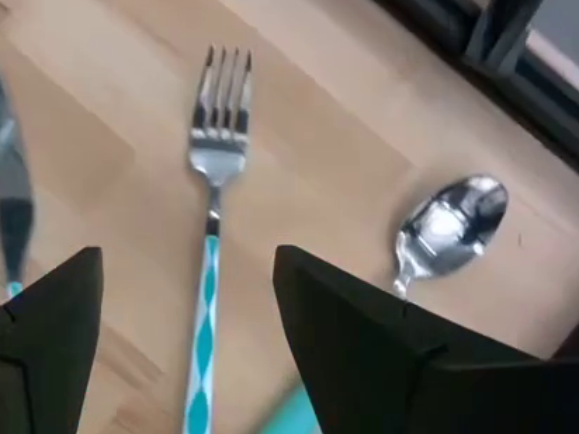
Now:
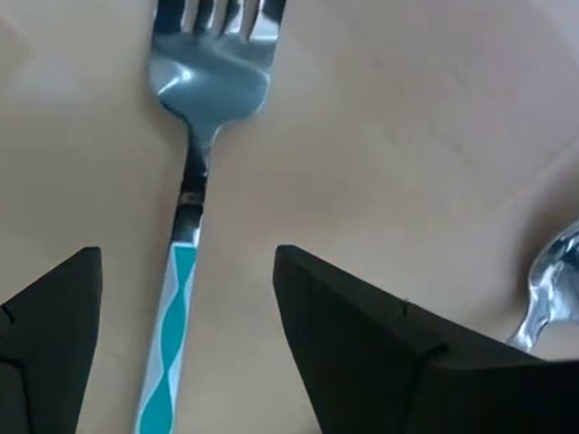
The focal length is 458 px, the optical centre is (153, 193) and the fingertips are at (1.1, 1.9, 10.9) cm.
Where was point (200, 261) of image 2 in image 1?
[222, 245]
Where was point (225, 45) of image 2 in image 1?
[224, 143]
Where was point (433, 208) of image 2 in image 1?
[337, 215]
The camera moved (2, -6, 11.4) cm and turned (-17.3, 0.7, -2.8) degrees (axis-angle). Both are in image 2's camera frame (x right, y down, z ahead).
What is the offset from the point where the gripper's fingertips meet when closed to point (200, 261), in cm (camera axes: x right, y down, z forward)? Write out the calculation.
Same point in image 1: (222, 245)
Lens distortion: small
With the camera's turn undone = (222, 245) rotated by (17.3, -0.7, 2.8) degrees = (218, 109)
Shift in y = 109 - 261 = -152 px
Pixels from centre = 109 - 193 = -84 px
Depth = (focal length * move down - pixels from centre * move ahead) / shift = (458 * (-6) - (-84) * 11.4) / (-152) = (-2748 - (-957.6)) / (-152) = -1790.4 / (-152) = 11.8 cm
Right of the camera = (x - centre x) * depth / focal length = (200 - 153) * 11.8 / 458 = 1.2 cm
Down from the camera = (y - centre y) * depth / focal length = (261 - 193) * 11.8 / 458 = 1.8 cm
Offset = (right, down, depth) - fingertips = (1.2, 1.8, 11.8) - (1.1, 1.9, 10.9) = (0.1, -0.1, 0.9) cm
Is that point where the fingertips would close? maybe
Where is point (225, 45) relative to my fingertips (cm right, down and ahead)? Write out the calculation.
Same point in image 1: (224, 143)
Lens distortion: small
With the camera's turn undone = (224, 143) rotated by (17.3, -0.7, 2.8) degrees = (230, -2)
Shift in y = -2 - 45 = -47 px
Pixels from centre = -2 - 193 = -195 px
Depth = (focal length * move down - pixels from centre * move ahead) / shift = (458 * (-6) - (-195) * 11.4) / (-47) = (-2748 - (-2223)) / (-47) = -525 / (-47) = 11.2 cm
Right of the camera = (x - centre x) * depth / focal length = (225 - 153) * 11.2 / 458 = 1.8 cm
Down from the camera = (y - centre y) * depth / focal length = (45 - 193) * 11.2 / 458 = -3.6 cm
Offset = (right, down, depth) - fingertips = (1.8, -3.6, 11.2) - (1.1, 1.9, 10.9) = (0.7, -5.5, 0.3) cm
Is that point where the fingertips would close? no
